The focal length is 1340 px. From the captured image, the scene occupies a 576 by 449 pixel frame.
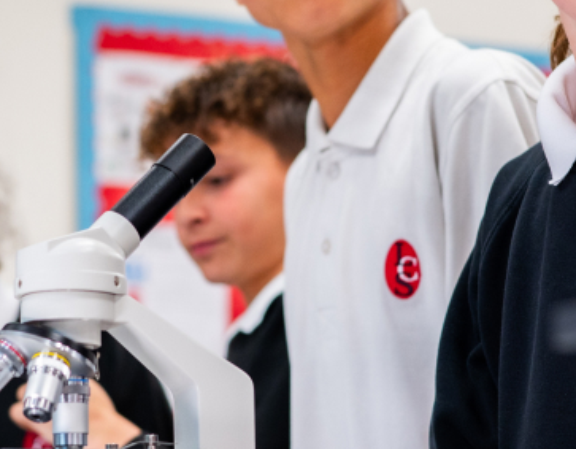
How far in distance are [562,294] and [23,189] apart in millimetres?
1982

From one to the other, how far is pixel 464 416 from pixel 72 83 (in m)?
1.93

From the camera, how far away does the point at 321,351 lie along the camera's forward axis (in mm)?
1648

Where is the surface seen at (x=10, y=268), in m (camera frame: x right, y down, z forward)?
(-0.54, 0.09, 2.63)

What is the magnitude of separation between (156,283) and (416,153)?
147cm

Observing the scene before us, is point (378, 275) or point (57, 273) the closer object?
point (57, 273)

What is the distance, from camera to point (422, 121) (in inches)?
64.1

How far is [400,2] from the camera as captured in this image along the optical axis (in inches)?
73.7

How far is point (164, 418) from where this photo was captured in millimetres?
2056

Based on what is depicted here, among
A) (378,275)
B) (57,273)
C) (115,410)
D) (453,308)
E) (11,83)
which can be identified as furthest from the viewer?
(11,83)

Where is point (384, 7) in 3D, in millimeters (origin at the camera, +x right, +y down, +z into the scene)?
(131, -294, 1805)

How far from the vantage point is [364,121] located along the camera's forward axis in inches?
67.0

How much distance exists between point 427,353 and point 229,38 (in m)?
1.73

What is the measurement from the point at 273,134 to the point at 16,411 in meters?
0.67

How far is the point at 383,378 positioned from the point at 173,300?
1492 mm

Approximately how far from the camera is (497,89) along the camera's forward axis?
62.2 inches

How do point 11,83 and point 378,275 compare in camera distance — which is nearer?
point 378,275

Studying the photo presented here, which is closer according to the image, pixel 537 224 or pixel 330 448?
pixel 537 224

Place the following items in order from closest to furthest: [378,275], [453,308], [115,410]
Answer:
1. [453,308]
2. [378,275]
3. [115,410]

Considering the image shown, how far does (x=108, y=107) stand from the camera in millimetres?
2995

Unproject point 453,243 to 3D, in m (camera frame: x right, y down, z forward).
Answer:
(0.19, 0.02, 1.53)

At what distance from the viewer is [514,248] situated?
1188mm

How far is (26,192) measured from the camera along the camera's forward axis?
2915 mm
